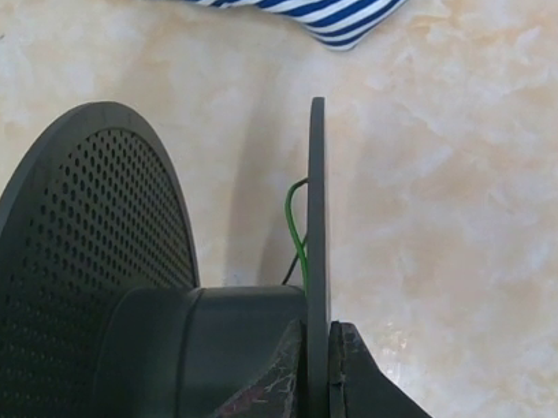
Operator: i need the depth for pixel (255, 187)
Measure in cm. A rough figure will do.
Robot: About 34 cm.
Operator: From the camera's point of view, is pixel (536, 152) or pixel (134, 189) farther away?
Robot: Pixel (536, 152).
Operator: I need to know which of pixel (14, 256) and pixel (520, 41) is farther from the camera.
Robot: Pixel (520, 41).
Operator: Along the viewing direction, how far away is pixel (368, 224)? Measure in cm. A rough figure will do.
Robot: About 34 cm.
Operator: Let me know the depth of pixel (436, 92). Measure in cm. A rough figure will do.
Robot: About 35 cm.
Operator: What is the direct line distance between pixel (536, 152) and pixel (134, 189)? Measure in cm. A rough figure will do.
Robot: About 25 cm.
